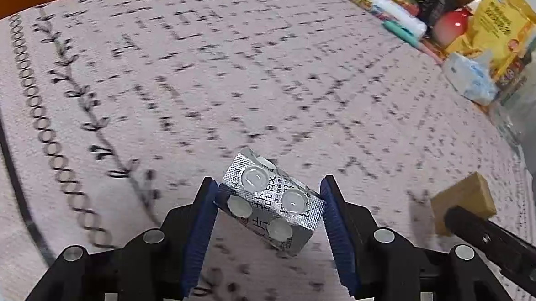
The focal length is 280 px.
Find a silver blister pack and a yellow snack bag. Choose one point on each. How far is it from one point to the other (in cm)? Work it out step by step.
Silver blister pack: at (273, 209), depth ≈ 10.2 cm
Yellow snack bag: at (496, 26), depth ≈ 51.4 cm
Gap in the image plane ≈ 63.9 cm
Depth gap = 51.4 - 10.2 = 41.2 cm
Total distance = sqrt(gap in the image plane^2 + depth gap^2) = sqrt(63.9^2 + 41.2^2) = 76.0 cm
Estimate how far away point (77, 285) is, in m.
0.051
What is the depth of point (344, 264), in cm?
7.6
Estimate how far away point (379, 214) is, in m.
0.195
